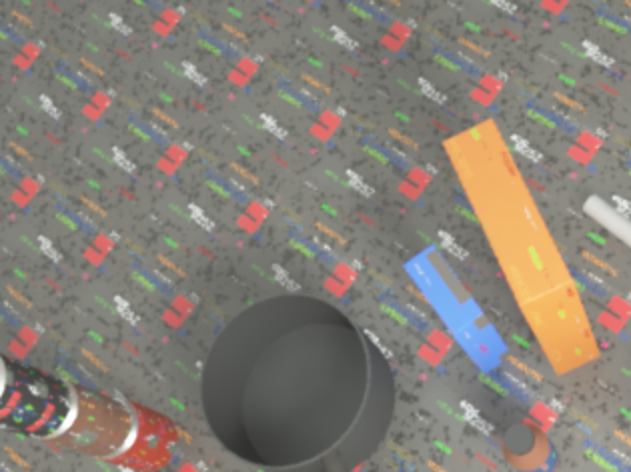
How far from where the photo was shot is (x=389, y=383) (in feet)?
4.160

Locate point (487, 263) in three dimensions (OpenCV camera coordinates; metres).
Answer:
(0.207, 0.032, 1.308)

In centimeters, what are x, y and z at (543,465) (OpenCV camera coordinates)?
(23.9, 24.1, 112.9)

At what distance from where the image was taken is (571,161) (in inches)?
51.88

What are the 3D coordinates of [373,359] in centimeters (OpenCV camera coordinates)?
(6.5, 13.6, 121.3)

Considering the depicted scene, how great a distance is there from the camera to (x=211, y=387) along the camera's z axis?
127.1 cm

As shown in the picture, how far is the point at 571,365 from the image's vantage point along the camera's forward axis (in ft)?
3.982

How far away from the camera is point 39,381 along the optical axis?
1108 mm

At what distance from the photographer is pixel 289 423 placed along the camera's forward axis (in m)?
1.317

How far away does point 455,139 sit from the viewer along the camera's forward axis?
3.487ft

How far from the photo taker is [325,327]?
134.5 cm

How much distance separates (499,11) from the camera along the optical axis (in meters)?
1.423
